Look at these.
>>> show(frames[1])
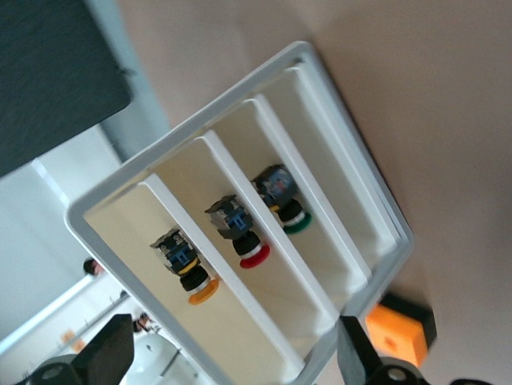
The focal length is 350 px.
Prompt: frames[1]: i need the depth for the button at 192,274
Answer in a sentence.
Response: Relative to the camera, the button at 192,274 sits at a depth of 353 millimetres.

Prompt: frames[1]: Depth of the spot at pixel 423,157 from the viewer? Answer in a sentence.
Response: The distance between the camera and the spot at pixel 423,157 comes out to 360 millimetres.

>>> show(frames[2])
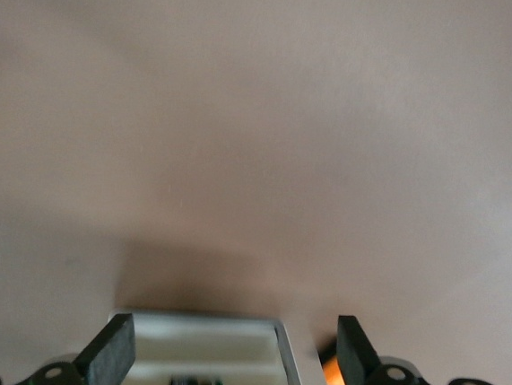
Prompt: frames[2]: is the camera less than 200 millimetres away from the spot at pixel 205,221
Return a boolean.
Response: false

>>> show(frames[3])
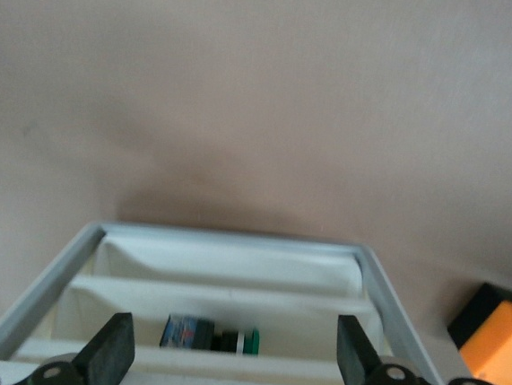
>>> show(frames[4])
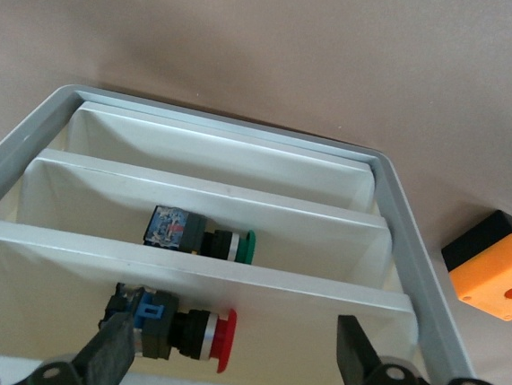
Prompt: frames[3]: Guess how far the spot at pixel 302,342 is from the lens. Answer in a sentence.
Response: The distance between the camera and the spot at pixel 302,342 comes out to 290 millimetres.

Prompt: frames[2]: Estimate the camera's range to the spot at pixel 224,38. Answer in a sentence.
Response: In camera coordinates, the spot at pixel 224,38 has a depth of 339 millimetres.

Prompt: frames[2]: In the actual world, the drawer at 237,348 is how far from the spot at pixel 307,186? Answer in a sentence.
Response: A string stretched from the drawer at 237,348 to the spot at pixel 307,186 would measure 325 millimetres.

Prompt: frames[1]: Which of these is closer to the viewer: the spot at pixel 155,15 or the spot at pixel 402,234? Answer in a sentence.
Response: Weighing the spot at pixel 155,15 against the spot at pixel 402,234 for camera distance, the nearer is the spot at pixel 402,234.

